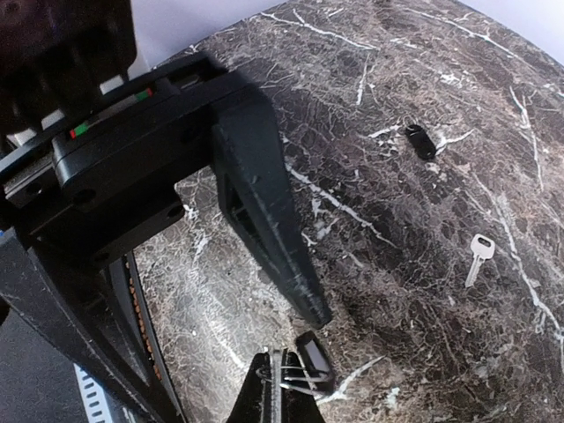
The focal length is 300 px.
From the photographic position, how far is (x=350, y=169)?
0.303 m

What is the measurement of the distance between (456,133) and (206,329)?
0.335 metres

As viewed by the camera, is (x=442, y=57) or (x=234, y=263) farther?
(x=442, y=57)

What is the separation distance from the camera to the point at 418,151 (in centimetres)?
29.2

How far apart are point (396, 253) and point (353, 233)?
4.3 centimetres

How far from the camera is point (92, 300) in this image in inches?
3.97

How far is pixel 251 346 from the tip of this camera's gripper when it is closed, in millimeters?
165

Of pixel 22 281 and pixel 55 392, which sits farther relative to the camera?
pixel 55 392

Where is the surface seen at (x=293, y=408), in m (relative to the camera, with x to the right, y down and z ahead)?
(0.005, 0.047, 0.062)

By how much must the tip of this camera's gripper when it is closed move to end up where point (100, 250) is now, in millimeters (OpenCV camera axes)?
(-73, -36, 18)

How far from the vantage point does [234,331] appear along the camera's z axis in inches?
10.01

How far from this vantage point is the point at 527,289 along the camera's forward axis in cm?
19.9

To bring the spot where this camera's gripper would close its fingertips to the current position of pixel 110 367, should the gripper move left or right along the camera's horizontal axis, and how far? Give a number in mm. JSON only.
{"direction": "left", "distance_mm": 47}

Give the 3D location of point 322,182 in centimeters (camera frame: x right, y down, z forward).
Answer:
(4.9, -3.0, 30.4)

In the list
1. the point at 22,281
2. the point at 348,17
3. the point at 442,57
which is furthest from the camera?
the point at 348,17

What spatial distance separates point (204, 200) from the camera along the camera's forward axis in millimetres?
331

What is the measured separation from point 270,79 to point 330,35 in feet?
0.466

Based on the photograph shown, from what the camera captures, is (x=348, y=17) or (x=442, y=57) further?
(x=348, y=17)

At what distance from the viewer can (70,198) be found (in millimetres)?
77

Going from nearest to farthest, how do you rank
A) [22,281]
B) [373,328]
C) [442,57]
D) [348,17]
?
[22,281]
[373,328]
[442,57]
[348,17]

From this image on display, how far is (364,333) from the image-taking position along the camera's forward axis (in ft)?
0.745

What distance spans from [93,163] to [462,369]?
10.78 inches

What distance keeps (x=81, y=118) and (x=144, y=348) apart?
262mm

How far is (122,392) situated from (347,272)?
0.215 m

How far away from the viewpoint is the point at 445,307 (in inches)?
8.57

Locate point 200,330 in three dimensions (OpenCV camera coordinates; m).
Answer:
(-0.068, 0.111, 0.262)

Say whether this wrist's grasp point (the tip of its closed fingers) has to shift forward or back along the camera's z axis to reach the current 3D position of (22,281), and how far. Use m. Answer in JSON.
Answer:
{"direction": "back", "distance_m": 0.030}
